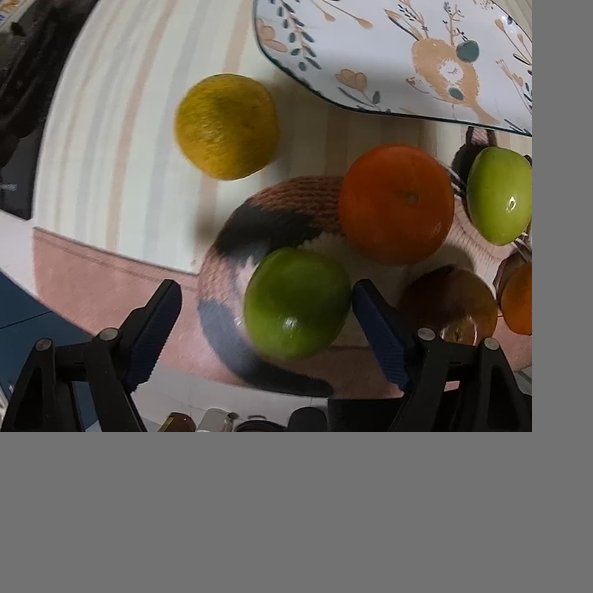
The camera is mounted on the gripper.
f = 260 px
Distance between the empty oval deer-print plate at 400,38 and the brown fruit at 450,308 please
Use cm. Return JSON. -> {"value_cm": 18.4}
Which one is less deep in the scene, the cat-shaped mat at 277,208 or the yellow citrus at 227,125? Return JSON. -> {"value": "yellow citrus"}
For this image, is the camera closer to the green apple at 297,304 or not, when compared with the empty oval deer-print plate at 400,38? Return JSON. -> {"value": true}
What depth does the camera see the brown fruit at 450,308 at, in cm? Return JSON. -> {"value_cm": 9.6}
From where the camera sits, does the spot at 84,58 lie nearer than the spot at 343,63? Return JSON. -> {"value": false}
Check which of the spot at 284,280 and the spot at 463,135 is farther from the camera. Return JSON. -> {"value": "spot at 463,135"}
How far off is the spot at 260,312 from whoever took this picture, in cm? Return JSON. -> {"value_cm": 11.1}
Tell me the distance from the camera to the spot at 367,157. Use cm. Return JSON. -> {"value_cm": 11.5}
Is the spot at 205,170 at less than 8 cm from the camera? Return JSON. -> {"value": false}
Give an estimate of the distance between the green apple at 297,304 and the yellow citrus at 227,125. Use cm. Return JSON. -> {"value_cm": 8.5}
